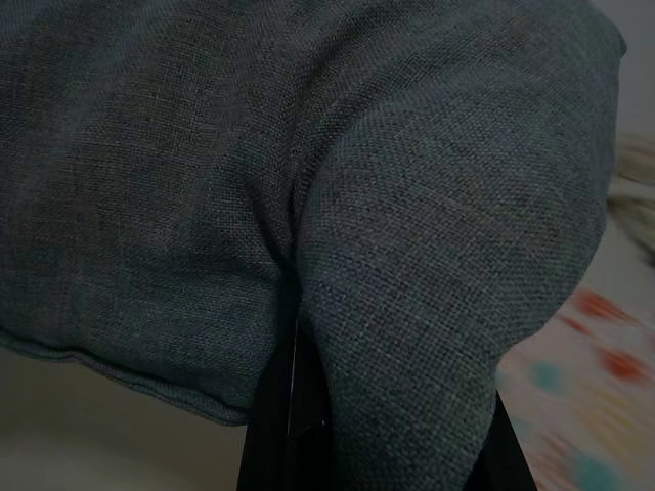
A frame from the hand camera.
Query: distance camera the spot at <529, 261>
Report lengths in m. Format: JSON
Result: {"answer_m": 0.07}
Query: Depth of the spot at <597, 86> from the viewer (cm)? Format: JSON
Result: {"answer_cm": 11}
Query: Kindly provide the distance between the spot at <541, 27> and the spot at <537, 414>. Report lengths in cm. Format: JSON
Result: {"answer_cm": 28}
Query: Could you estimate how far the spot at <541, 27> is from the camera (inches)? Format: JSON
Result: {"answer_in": 4}
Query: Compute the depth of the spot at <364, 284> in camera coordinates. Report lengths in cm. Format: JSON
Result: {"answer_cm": 7}
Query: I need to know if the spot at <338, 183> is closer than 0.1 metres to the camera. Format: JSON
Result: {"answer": true}
